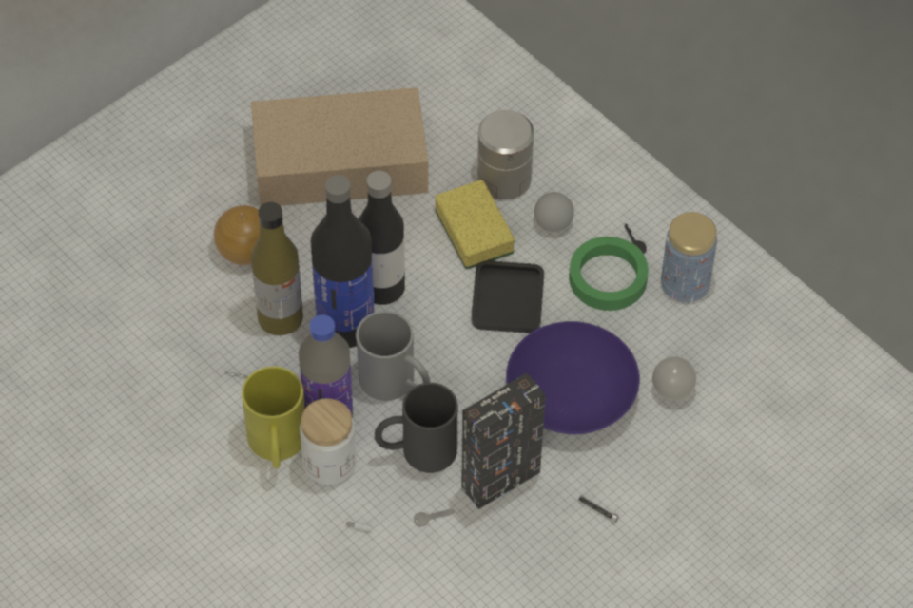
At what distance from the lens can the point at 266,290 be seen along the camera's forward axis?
10.111 feet

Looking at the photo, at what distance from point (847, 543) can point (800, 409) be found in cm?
19.9

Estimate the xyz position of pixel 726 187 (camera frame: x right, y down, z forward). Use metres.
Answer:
(0.461, -0.199, 4.163)

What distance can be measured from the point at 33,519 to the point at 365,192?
0.638 metres

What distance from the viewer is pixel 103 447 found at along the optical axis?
120.76 inches

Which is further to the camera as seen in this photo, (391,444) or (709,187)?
(709,187)

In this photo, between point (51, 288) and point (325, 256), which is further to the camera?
point (51, 288)

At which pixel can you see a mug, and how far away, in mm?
(387,356), 3028 mm

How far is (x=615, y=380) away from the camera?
122.67 inches

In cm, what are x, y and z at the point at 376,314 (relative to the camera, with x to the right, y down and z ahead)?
(-10.1, 1.4, 306.6)

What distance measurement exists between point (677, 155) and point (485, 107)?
0.889 metres

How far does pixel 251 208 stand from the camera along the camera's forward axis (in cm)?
319.7

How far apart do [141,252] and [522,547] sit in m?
0.670

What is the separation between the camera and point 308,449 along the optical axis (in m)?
2.979

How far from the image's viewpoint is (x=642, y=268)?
10.496 feet

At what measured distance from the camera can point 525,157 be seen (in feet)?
10.582

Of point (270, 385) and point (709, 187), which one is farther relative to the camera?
point (709, 187)

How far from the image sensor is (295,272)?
3.072m
